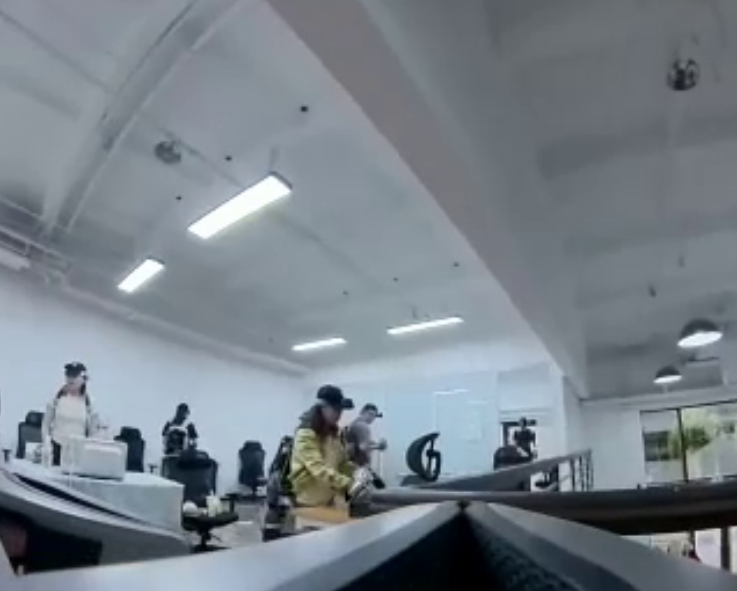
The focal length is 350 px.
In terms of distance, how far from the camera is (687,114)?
6.634 ft

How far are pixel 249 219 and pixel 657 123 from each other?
444.6 centimetres

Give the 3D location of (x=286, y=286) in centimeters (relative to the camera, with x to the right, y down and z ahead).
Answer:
(-135.5, -16.0, 595.2)

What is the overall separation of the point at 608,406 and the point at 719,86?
5.292 metres

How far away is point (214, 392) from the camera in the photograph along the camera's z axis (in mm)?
6022

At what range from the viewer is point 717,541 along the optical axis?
3.571 m

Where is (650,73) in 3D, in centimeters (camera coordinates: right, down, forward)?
(197.4, -181.0, 189.5)

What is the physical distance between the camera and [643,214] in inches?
123.22

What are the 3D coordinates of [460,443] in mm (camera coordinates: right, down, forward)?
(1362, 2339, 5051)

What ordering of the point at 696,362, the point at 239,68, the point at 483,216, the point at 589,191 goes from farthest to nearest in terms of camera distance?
1. the point at 696,362
2. the point at 589,191
3. the point at 239,68
4. the point at 483,216

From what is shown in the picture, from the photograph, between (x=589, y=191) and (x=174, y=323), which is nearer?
(x=589, y=191)

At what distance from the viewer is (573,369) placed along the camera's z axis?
4100 mm

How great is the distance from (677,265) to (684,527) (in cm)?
501.3

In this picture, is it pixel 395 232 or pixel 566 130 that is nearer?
pixel 566 130

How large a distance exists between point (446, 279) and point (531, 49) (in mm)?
3563

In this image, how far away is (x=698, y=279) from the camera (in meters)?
3.733

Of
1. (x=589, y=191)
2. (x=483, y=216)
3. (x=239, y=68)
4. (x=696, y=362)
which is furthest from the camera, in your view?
(x=696, y=362)

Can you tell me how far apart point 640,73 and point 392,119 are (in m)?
2.313

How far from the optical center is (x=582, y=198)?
322.2 cm

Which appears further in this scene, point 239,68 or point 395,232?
point 395,232

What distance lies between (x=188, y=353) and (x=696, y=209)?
7624mm

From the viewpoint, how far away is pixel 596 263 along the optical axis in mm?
4051

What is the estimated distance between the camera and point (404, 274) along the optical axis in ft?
17.561
